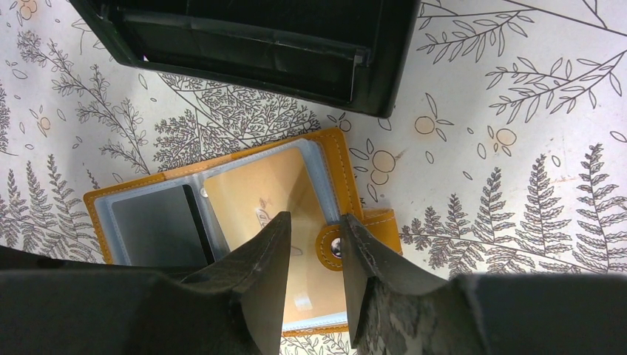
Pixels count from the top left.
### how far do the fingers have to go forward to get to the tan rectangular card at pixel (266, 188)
1.6 centimetres

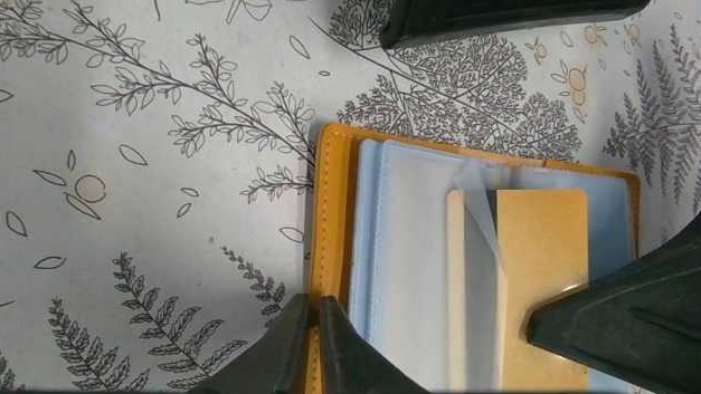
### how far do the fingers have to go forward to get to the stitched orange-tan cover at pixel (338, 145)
4.1 centimetres

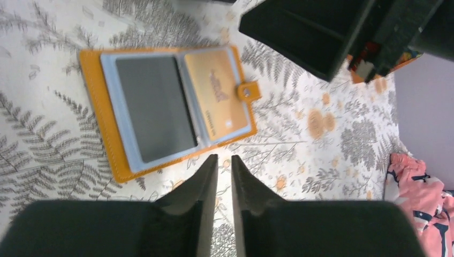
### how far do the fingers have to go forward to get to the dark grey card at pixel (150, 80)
7.6 centimetres

